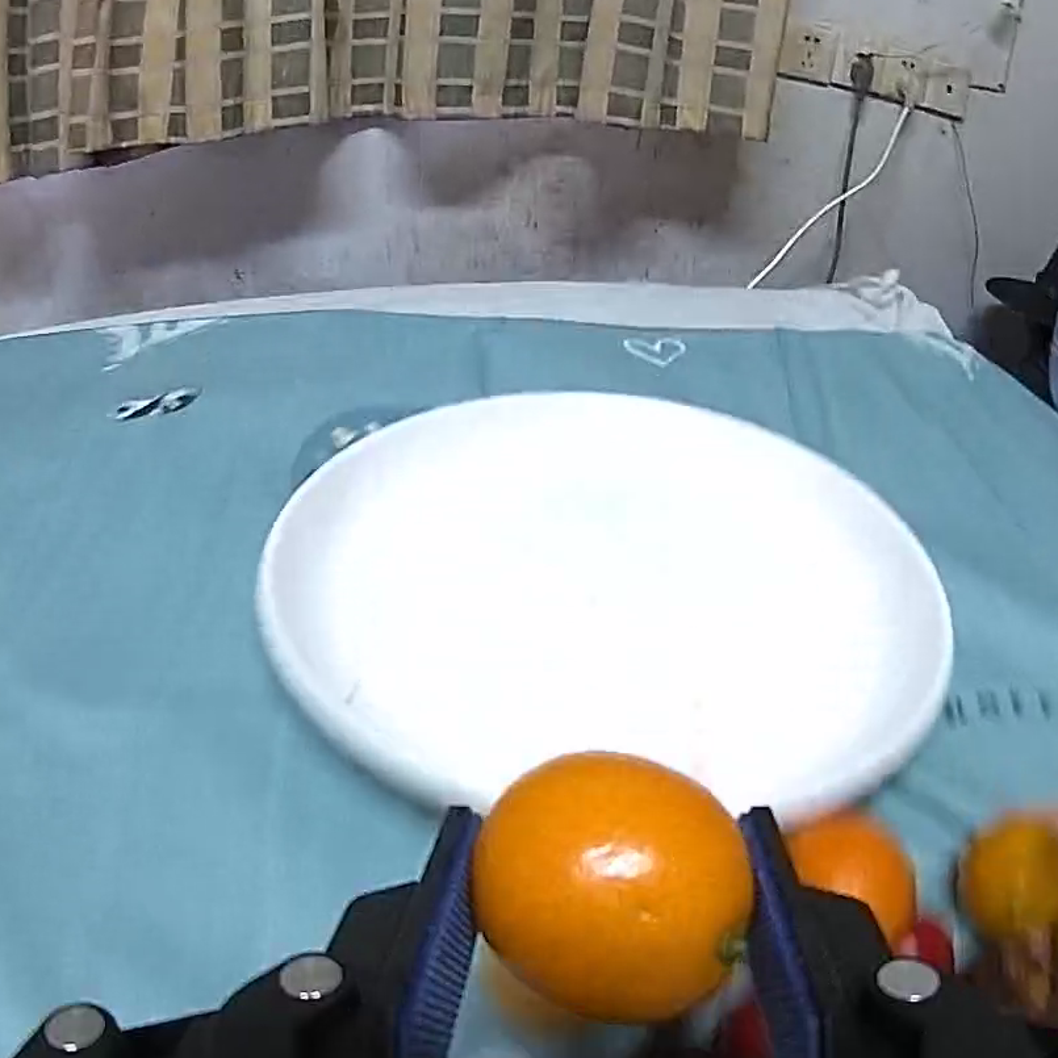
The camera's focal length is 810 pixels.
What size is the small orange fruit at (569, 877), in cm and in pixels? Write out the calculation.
Physical size ≈ 3.6 cm
Endpoints: (473, 854), (746, 921)
Size in pixels = √((746 - 473)² + (921 - 854)²) = 281 px
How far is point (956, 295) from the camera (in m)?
1.201
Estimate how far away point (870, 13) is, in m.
0.870
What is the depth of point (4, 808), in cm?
20.4
